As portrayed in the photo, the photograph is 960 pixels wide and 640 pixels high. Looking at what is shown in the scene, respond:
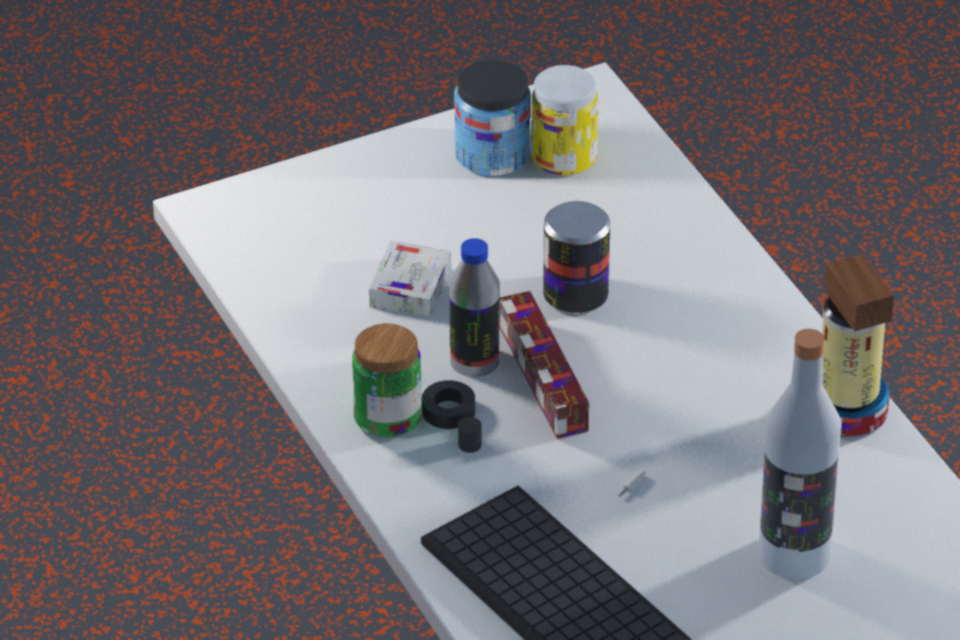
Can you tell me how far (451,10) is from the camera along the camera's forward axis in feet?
20.019

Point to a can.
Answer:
(576, 257)

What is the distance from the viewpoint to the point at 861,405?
439.3 centimetres

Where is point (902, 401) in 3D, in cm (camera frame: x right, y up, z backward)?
(56.3, -10.9, -544.9)

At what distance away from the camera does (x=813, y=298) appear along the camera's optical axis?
220.75 inches

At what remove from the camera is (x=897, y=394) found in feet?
17.911

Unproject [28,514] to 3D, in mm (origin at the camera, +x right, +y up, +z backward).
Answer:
(-584, -251, -5287)

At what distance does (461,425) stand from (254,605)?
0.855 metres

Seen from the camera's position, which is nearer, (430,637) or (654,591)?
(654,591)

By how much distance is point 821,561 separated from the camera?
13.941 feet

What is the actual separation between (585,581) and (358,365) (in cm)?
35.3

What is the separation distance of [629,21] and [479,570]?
6.511 feet

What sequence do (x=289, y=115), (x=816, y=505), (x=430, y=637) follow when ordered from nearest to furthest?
1. (x=816, y=505)
2. (x=430, y=637)
3. (x=289, y=115)

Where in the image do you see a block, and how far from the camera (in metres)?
[858, 292], 4.300 metres

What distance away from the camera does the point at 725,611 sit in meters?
4.217

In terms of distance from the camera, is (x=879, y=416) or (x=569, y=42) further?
(x=569, y=42)

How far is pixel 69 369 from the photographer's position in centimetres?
549.8

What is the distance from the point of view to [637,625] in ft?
13.709

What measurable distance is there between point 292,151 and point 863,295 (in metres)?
1.706
